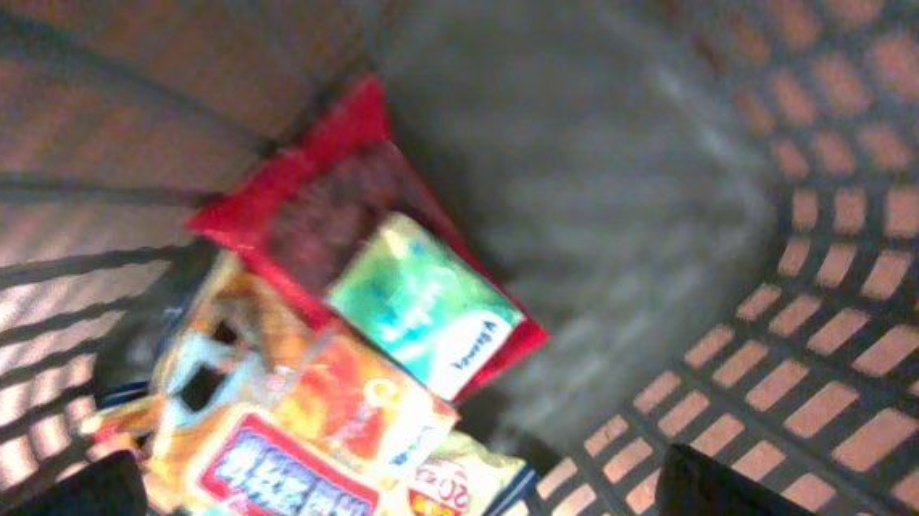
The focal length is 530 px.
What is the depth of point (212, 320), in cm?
24.1
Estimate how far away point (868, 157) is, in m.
0.217
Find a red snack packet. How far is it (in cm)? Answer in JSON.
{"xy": [297, 220], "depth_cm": 24.2}
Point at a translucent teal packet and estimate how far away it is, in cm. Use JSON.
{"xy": [426, 308], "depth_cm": 22.9}
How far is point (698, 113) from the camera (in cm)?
26.8
